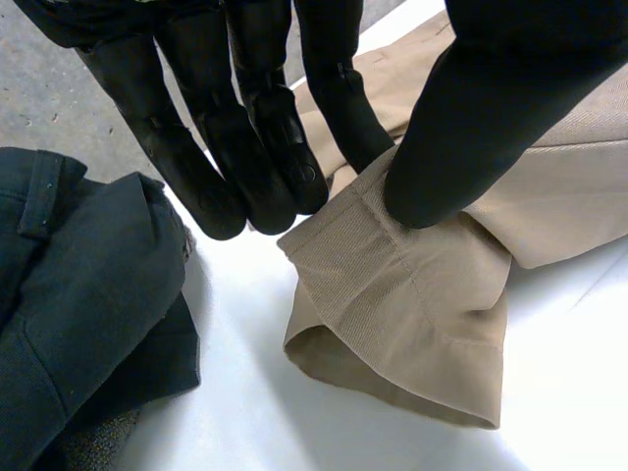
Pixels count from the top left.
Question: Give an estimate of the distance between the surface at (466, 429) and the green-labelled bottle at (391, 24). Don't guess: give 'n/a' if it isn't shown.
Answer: n/a

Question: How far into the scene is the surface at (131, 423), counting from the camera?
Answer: around 0.245 m

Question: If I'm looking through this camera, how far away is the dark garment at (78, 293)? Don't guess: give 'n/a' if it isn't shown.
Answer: around 0.188 m

